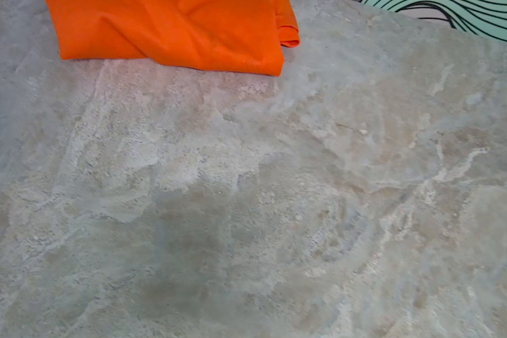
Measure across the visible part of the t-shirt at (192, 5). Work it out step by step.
Actual size ≈ 23.5 cm
Opposite edges: (48, 5), (291, 5)
Apparent size = 291 - 48 = 243 px
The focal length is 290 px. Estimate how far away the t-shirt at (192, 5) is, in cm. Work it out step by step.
Distance from the camera = focal length · actual size / apparent size = 290 · 23.5 / 243 = 28.0 cm
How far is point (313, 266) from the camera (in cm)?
22.8
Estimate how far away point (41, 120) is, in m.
0.242
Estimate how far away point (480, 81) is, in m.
0.366
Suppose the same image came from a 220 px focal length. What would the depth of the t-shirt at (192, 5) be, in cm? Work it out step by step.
Distance from the camera = focal length · actual size / apparent size = 220 · 23.5 / 243 = 21.3 cm
